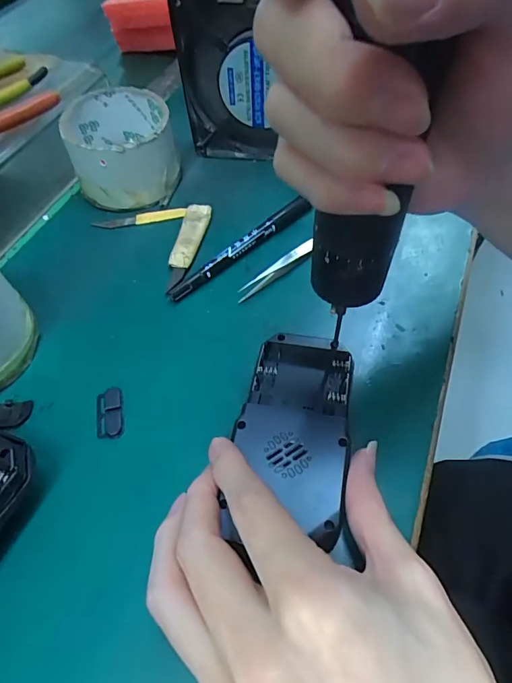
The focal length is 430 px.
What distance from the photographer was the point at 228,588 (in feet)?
0.493

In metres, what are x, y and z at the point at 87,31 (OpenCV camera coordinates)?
(-0.236, -0.435, 0.606)

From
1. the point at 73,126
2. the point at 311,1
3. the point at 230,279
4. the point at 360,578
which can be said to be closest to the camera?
the point at 311,1

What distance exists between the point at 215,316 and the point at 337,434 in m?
0.114

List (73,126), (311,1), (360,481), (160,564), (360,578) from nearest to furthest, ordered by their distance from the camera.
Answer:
(311,1), (360,578), (160,564), (360,481), (73,126)

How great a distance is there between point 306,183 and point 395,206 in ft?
0.099

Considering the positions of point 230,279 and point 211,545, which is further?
point 230,279

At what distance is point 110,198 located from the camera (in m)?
0.331

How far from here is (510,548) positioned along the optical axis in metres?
0.333

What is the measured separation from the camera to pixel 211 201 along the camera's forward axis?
13.34 inches

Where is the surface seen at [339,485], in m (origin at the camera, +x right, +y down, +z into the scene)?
(0.038, 0.065, 0.196)

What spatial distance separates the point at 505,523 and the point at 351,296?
27.3 centimetres

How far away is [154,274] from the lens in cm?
30.1

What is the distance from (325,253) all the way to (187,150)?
255 millimetres

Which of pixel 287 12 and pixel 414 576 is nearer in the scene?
pixel 287 12

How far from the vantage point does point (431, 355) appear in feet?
0.977

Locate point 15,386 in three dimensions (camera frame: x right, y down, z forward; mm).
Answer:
(-143, 27, 257)

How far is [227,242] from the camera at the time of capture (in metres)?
0.322

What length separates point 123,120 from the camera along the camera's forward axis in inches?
13.98

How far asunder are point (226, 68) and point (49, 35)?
1.583 feet

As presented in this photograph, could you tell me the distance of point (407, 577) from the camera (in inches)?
6.32

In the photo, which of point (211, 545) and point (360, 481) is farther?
point (360, 481)

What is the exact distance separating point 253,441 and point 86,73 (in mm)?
333
